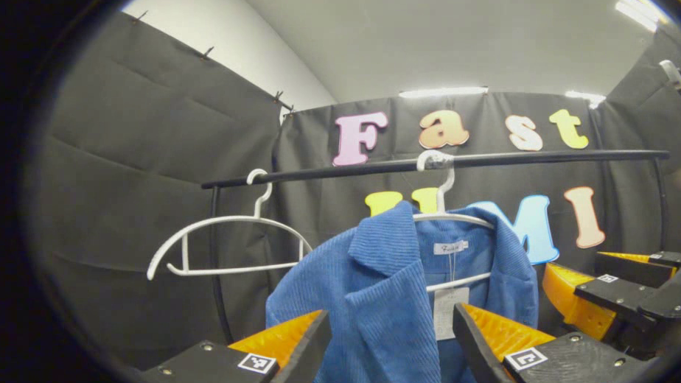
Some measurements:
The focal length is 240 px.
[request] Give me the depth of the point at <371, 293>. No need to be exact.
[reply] 0.20 meters
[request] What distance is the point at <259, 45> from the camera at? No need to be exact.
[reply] 1.68 meters
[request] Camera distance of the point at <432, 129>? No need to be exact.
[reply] 1.13 meters
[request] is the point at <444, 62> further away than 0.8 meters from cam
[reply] Yep
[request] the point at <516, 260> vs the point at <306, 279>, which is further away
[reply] The point at <516, 260>
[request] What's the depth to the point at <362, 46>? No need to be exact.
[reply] 2.08 meters
